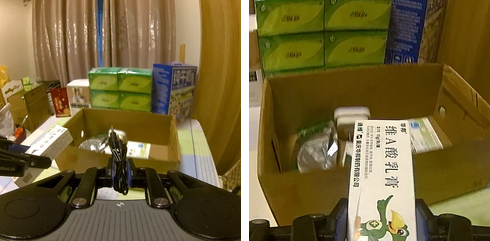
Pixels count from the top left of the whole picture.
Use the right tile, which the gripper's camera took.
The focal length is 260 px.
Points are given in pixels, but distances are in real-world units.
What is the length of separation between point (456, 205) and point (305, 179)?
0.253m

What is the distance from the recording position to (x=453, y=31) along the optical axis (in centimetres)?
73.9

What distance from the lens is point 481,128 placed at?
401mm

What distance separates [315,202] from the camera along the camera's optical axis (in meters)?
0.295

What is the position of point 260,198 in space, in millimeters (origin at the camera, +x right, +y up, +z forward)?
(-176, -120, 379)

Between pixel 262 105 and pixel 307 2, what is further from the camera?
pixel 307 2

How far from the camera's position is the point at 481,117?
0.398m

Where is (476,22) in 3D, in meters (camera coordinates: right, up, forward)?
(0.335, 0.317, 0.740)

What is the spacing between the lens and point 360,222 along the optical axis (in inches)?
4.89

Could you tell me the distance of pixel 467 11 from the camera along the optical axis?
2.318 ft

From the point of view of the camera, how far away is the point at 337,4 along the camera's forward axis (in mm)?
473

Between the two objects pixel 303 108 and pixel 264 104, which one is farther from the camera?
pixel 303 108

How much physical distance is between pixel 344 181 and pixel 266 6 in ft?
1.194

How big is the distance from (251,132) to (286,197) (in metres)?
0.276

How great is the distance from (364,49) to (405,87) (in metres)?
0.132

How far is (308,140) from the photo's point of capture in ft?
1.420

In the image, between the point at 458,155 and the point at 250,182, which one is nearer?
the point at 458,155
